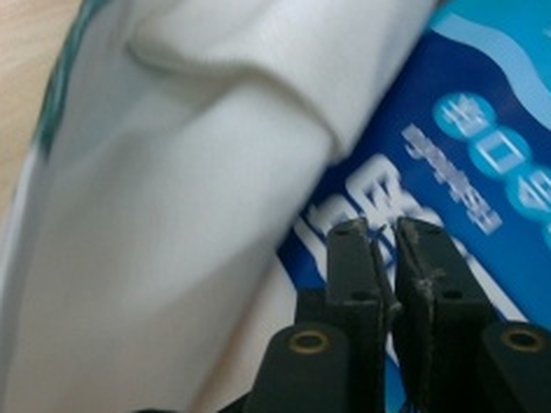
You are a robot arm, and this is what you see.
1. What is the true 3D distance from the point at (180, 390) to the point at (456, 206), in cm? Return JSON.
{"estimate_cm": 9.1}
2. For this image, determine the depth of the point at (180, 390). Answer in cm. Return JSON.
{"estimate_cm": 13.8}
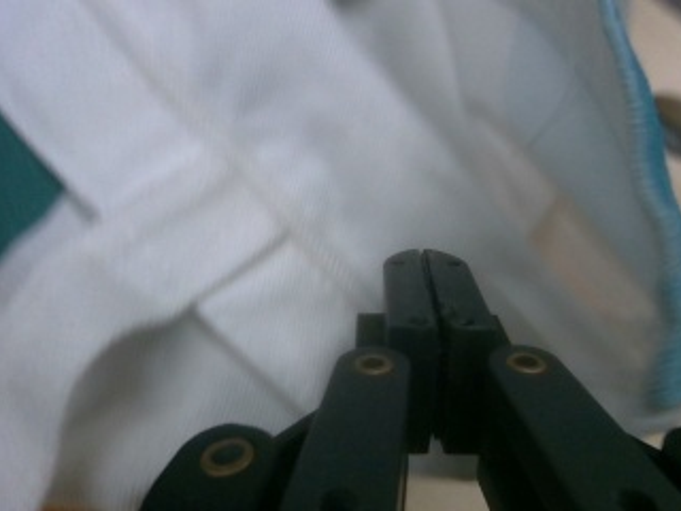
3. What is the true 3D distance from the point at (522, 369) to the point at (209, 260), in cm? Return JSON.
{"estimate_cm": 12.6}
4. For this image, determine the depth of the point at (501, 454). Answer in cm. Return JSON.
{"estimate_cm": 6.5}
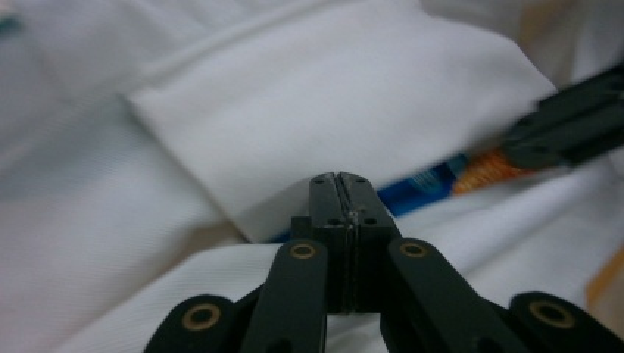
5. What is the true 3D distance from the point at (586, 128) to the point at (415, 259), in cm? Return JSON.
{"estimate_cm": 9.4}
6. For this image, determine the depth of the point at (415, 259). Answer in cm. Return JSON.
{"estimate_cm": 6.5}
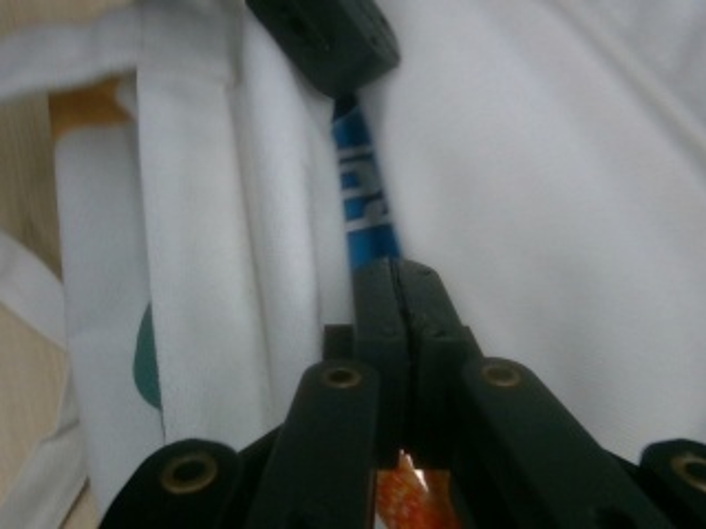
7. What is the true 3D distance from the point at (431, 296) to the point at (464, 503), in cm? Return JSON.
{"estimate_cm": 3.5}
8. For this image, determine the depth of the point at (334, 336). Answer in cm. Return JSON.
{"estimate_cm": 8.7}
